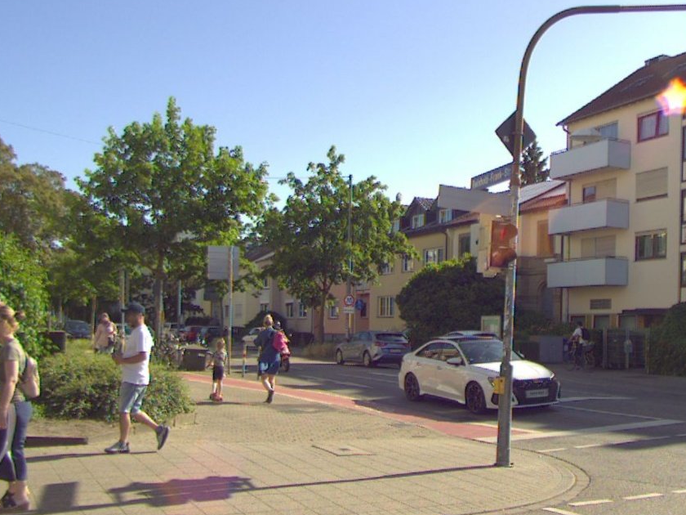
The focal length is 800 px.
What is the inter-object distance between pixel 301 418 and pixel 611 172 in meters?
31.4

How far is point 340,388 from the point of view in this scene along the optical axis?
62.1 ft

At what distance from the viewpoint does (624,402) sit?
15621 mm

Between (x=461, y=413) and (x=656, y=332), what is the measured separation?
14.6 m

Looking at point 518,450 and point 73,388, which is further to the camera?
point 73,388

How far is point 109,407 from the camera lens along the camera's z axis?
11.0 m

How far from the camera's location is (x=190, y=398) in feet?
47.9

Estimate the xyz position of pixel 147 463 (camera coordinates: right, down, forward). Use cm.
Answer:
(-203, 206, 838)

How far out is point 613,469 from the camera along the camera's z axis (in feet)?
29.0

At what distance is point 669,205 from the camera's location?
3628 centimetres

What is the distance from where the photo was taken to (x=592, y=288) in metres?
40.4

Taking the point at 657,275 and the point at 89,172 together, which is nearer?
the point at 89,172

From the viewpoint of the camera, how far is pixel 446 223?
52455mm

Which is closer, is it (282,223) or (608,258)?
(608,258)

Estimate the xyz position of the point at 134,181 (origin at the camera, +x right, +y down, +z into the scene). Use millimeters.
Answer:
(-7891, -2704, 31653)

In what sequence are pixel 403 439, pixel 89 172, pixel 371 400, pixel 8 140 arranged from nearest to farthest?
pixel 403 439
pixel 371 400
pixel 89 172
pixel 8 140

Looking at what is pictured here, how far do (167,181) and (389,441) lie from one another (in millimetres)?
23485

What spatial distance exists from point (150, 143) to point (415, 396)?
1920 centimetres

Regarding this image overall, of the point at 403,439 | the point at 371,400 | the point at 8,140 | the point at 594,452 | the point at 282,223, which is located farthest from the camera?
the point at 8,140

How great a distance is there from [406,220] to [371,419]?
48075mm

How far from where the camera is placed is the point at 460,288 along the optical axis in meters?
39.9

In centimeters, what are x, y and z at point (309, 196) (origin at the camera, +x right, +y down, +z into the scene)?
(-177, -313, 4448)

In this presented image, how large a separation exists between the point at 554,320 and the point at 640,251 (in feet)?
16.9
